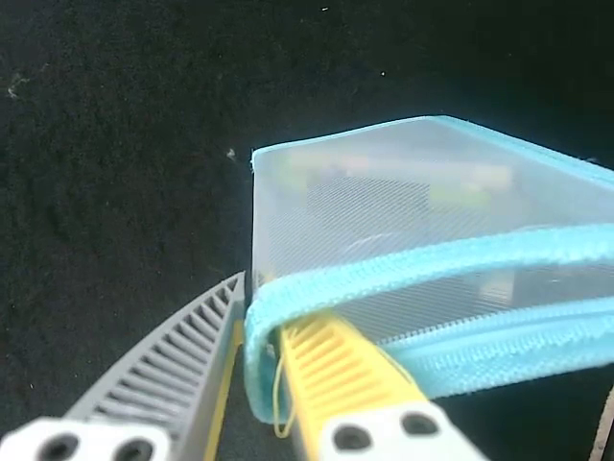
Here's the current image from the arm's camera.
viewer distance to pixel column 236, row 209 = 23.5 cm
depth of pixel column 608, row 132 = 23.7 cm
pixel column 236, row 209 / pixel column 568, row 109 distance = 18.4 cm
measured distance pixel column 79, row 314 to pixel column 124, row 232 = 5.7 cm
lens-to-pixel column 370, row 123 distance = 22.6 cm
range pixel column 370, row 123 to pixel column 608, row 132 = 13.2 cm
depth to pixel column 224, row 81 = 21.8 cm
